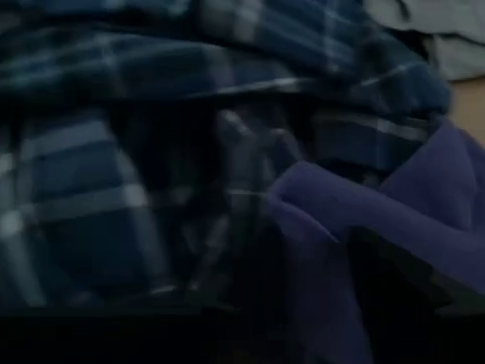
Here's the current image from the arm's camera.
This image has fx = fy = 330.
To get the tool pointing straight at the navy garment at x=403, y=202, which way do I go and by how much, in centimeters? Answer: right: 3.0cm, then up: 1.1cm
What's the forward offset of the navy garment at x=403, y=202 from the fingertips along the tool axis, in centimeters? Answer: 0.5cm
